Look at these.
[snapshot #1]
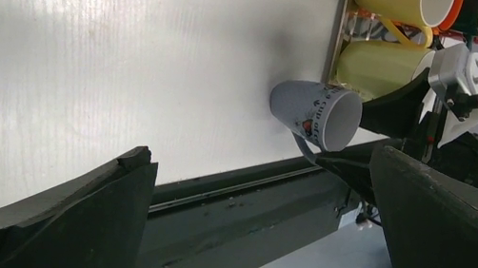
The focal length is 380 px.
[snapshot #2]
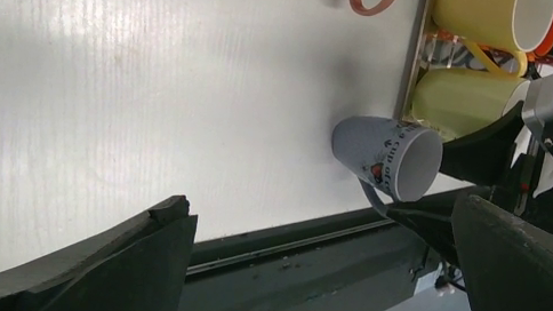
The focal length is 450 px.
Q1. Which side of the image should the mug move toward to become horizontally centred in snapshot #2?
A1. Left.

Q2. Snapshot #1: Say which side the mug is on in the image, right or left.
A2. Right.

